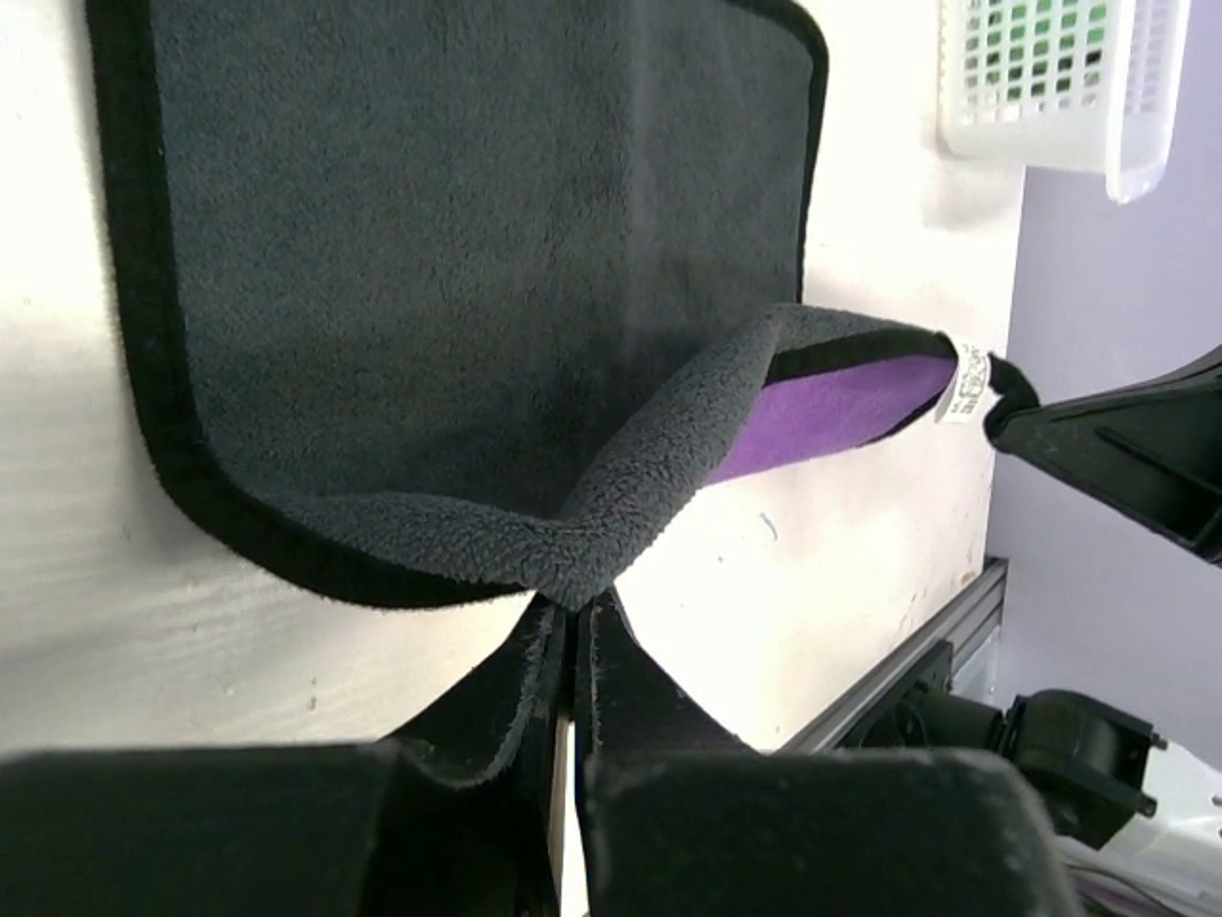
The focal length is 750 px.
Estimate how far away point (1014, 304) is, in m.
0.727
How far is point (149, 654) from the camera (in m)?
0.158
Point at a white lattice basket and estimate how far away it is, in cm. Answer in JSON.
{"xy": [1054, 85], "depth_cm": 40.8}
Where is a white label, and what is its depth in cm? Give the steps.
Pixel: (965, 396)
Edges: (956, 422), (976, 346)
Size in the image = √((976 - 956)² + (422 - 346)²) = 79 px
Real size ≈ 3.0 cm
Depth = focal length · real size / size in the image = 750 · 3.0 / 79 = 28.5 cm
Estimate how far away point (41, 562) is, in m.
0.141
